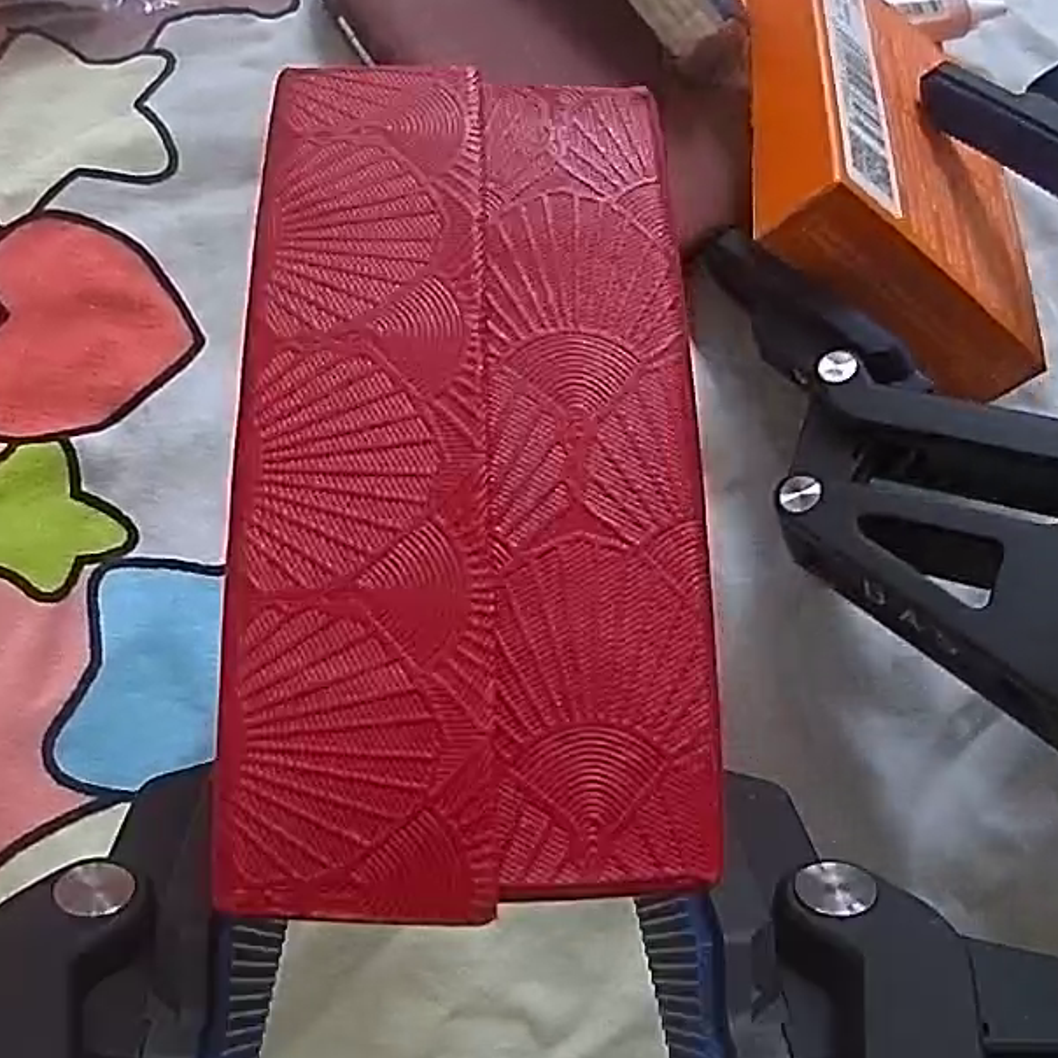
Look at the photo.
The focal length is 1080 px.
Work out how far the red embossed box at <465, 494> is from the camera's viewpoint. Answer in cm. 7.2 centimeters.
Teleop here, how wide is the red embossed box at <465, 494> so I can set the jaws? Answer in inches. 1.3 inches.
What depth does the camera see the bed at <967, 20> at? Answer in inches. 11.2 inches.
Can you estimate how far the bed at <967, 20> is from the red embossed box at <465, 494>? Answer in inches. 11.5 inches.
